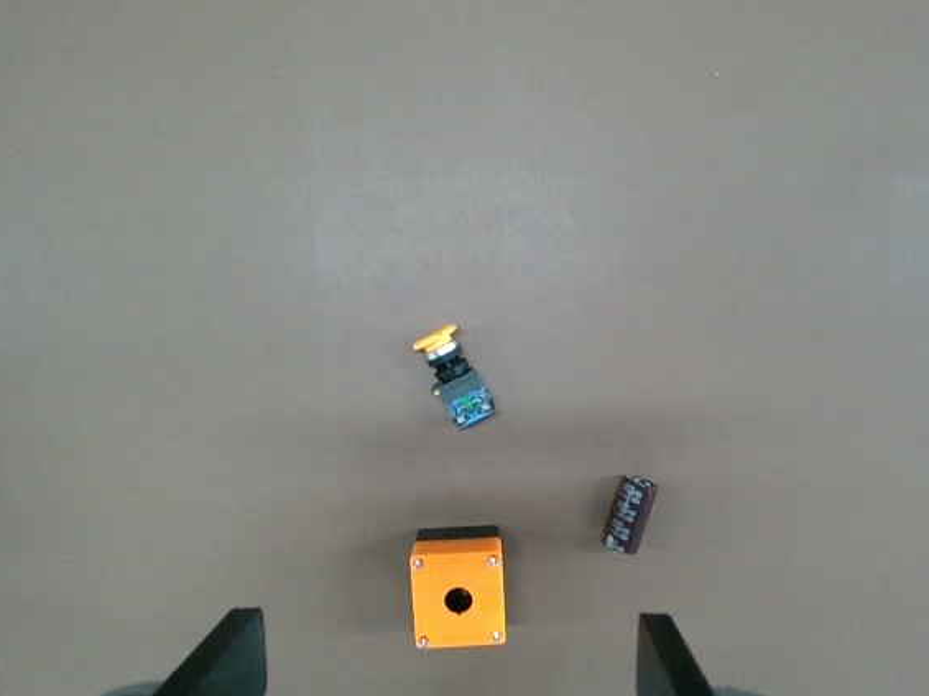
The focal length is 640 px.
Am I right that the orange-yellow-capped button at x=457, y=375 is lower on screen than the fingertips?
no
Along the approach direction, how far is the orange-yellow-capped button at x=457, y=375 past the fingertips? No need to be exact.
35 cm
